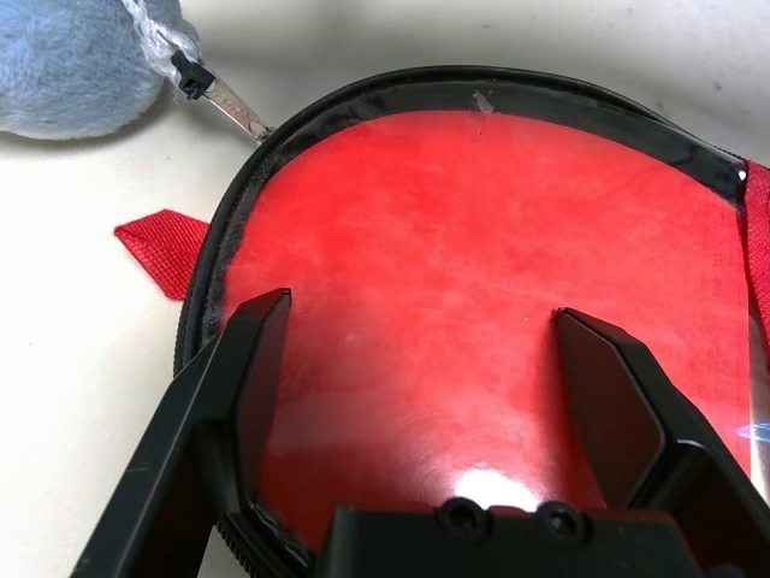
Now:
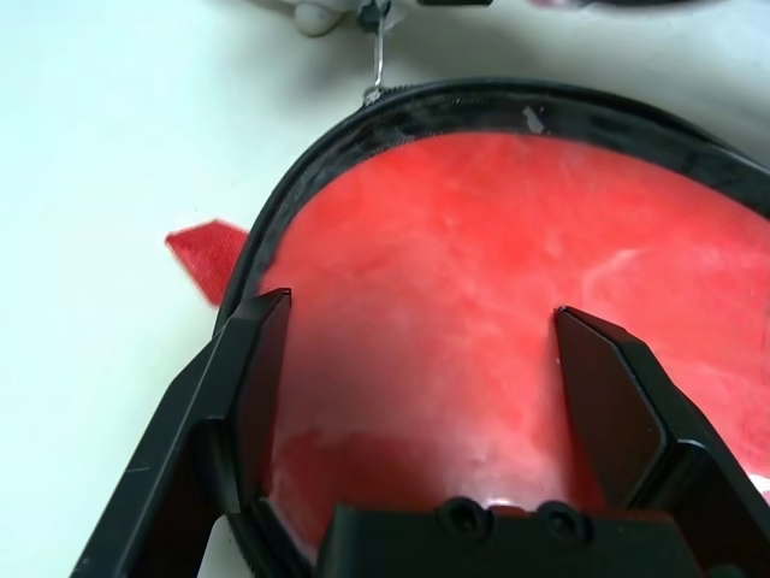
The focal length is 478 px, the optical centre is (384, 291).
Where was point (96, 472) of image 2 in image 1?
[116, 438]
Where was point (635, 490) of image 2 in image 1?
on the gripper
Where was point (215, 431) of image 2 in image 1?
on the gripper
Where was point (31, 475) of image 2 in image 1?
[53, 446]
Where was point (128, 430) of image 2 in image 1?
[143, 399]
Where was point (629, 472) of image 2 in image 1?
on the gripper
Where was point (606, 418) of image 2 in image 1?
on the gripper
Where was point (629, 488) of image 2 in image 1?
on the gripper
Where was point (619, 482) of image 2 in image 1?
on the gripper
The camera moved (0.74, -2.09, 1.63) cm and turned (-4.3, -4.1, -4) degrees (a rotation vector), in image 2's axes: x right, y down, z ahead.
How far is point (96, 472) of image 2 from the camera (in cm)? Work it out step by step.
Same point in image 1: (116, 438)
Lens distortion: small
Corrected for the turn = (116, 438) rotated by (4.3, 4.1, 4) degrees = (156, 378)
Disparity in y = 378 − 472 = -94 px
Pixels from centre = 378 − 291 = 87 px
Depth = (focal length × move down − pixels from centre × move ahead) ÷ disparity = (478 × (-2.09) − 87 × 1.63) ÷ (-94) = (-999.02 − 141.81) ÷ (-94) = -1140.83 ÷ (-94) = 12.1 cm
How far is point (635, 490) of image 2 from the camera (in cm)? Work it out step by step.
Same point in image 1: it moves with the camera, so can't triangulate
Estimated depth ≈ 8.6 cm
